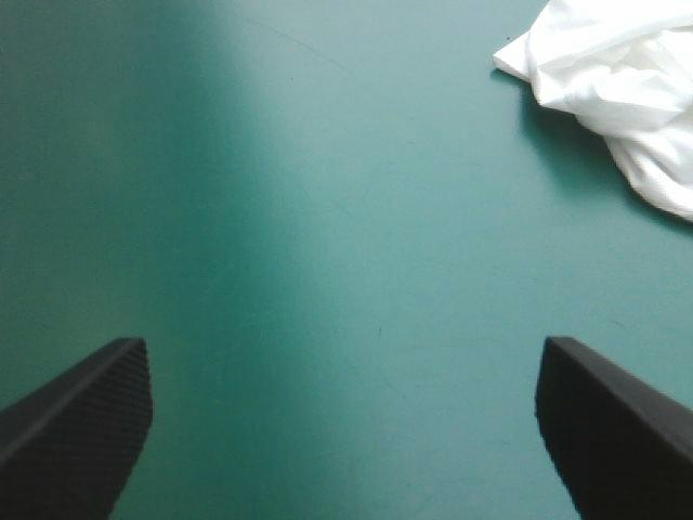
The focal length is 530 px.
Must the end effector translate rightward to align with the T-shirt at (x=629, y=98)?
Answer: Yes.
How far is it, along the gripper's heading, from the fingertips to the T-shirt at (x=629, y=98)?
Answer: It's 21.2 centimetres.
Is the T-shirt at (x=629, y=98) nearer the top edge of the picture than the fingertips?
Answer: Yes.
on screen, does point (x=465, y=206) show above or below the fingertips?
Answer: Point (x=465, y=206) appears above the fingertips in the shot.
